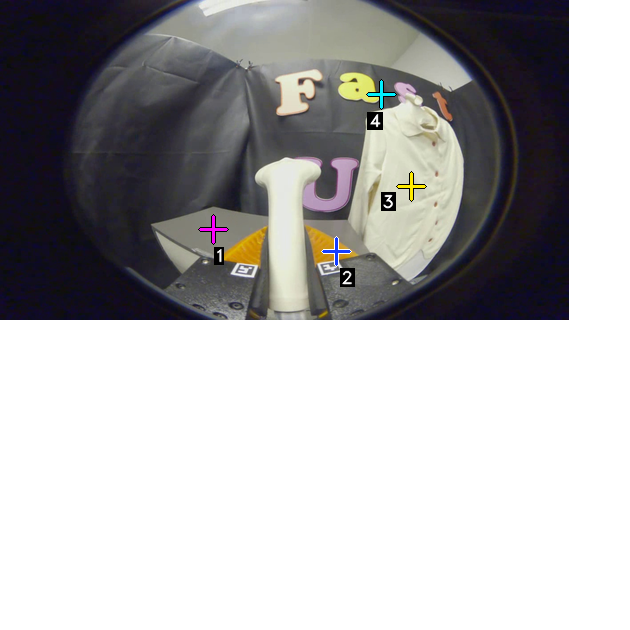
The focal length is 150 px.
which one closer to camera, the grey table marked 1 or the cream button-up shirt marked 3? The cream button-up shirt
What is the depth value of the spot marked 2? About 82 mm
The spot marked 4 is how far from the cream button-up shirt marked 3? About 647 mm
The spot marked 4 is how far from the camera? About 594 mm
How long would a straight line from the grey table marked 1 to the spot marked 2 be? About 360 mm
